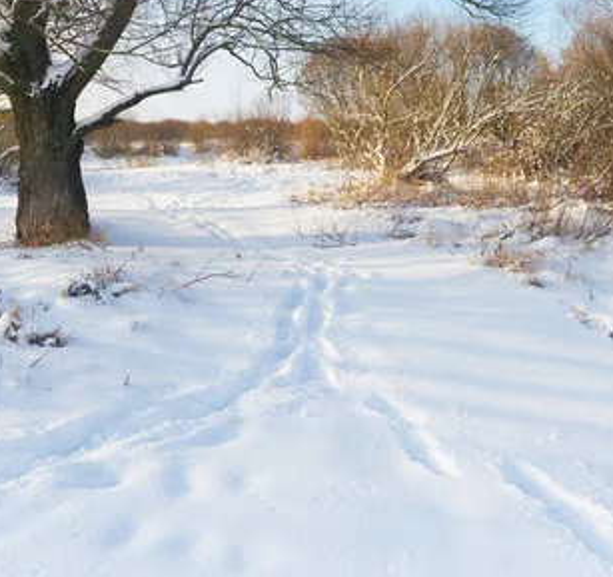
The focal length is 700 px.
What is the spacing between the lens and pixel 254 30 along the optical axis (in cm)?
689

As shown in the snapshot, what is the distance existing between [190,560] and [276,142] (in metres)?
23.4

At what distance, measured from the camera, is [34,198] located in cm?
754

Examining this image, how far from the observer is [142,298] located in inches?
203

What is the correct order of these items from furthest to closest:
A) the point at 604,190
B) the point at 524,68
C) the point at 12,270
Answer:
1. the point at 524,68
2. the point at 604,190
3. the point at 12,270

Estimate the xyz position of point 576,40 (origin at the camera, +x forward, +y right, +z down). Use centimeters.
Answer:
(1528, 635, -581)

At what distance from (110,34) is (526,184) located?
21.4 feet

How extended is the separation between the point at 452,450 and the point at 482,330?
1585 mm

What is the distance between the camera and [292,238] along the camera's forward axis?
7.97 m

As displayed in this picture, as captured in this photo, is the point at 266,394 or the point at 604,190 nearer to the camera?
the point at 266,394

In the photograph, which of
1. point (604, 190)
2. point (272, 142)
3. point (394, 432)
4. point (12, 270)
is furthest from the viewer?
point (272, 142)

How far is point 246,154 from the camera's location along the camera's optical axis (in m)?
25.6

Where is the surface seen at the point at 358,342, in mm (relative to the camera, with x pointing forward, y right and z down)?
(4730, 355, 343)

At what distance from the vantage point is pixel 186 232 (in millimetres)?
8675

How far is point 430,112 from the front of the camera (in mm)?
13424

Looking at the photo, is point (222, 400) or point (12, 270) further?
point (12, 270)

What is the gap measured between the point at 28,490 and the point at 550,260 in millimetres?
4609

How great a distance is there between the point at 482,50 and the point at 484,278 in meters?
9.32

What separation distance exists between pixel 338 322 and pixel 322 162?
16.0m

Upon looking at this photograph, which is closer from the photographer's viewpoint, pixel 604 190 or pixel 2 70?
pixel 2 70

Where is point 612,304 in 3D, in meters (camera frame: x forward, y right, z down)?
(5.15, 2.32, 0.13)

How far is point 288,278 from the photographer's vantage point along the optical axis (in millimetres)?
6151

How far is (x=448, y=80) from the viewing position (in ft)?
48.3
